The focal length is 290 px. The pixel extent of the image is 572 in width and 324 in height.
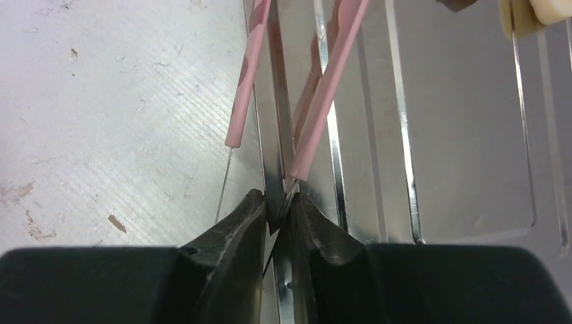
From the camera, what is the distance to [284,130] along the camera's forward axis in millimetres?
173

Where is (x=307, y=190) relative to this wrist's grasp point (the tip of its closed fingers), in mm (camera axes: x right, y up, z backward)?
(17, 1, -25)

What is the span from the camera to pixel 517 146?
18.9 cm

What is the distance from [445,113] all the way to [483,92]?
3.1 cm

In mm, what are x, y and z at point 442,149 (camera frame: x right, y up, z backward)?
(100, 8, -184)

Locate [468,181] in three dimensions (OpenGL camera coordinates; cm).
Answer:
(11.8, -1.3, -18.5)

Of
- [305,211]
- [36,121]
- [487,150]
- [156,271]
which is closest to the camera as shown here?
[156,271]

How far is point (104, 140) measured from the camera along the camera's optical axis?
161mm

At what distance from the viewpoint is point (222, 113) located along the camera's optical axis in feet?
0.553

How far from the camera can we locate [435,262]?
33mm

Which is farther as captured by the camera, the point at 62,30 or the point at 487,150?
the point at 487,150

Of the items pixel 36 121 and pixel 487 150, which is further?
pixel 487 150

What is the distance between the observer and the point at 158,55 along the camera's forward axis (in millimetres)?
165

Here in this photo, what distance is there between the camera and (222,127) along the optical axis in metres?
0.168

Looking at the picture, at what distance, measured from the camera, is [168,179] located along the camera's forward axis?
0.165m

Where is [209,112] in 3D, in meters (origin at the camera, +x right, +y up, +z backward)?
(-0.043, 0.028, -0.168)

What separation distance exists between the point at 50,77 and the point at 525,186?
295 mm

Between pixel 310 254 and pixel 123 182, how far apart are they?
132mm

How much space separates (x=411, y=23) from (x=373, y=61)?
36 millimetres

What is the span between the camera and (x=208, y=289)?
44 mm

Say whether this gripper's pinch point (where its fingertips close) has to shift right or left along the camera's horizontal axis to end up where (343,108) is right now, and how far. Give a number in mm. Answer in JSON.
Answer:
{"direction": "right", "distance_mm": 39}

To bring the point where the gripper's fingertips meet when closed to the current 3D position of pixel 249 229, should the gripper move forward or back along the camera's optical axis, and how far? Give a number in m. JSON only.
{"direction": "back", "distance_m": 0.055}

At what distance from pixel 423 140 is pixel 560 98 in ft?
0.334

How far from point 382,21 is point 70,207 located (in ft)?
0.694

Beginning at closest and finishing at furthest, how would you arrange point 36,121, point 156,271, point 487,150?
point 156,271
point 36,121
point 487,150

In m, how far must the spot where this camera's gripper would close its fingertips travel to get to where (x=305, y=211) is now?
0.040

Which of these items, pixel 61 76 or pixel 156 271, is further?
pixel 61 76
